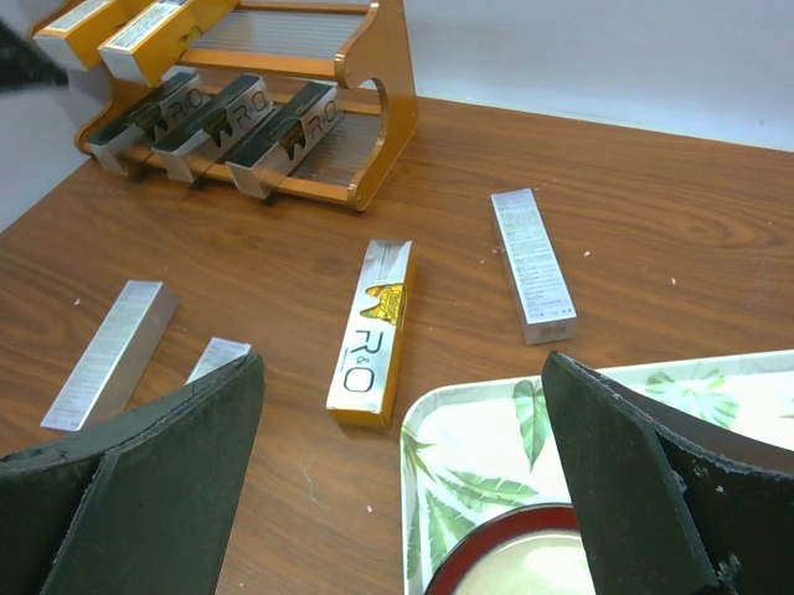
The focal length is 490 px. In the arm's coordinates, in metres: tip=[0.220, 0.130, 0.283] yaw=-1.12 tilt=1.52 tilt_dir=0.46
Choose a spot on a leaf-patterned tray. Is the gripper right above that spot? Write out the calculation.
Leaf-patterned tray: pixel (478, 449)
Where the gripper would land: (460, 543)
Error right in the image ≈ 0.020 m
Error up in the image ≈ 0.070 m
Image right, in the arm's axes = (cos(yaw), sin(yaw)) = (cos(-1.12), sin(-1.12)) = (0.436, -0.900)
Image up, in the arm's axes = (-sin(yaw), cos(yaw)) = (0.900, 0.436)
Move = error right * image right + error up * image up = 0.020 * (0.436, -0.900) + 0.070 * (0.900, 0.436) = (0.072, 0.013) m
Goal = tip + move = (0.220, 0.130) + (0.072, 0.013) = (0.292, 0.143) m
Length of the move = sqrt(0.072^2 + 0.013^2) = 0.073 m
Lined up (within 0.02 m)? 0.073 >= 0.02, so no
